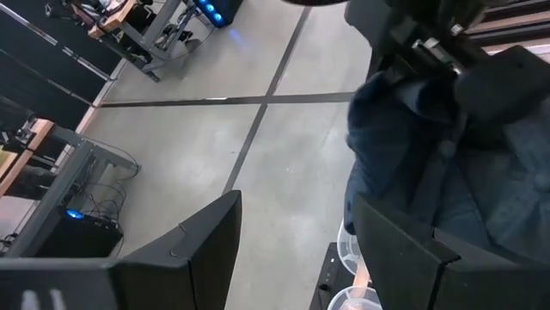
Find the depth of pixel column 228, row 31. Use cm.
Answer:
300.7 centimetres
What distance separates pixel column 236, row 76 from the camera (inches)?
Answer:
98.9 inches
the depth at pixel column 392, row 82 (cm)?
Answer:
24.6 centimetres
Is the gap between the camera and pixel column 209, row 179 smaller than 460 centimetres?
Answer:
yes
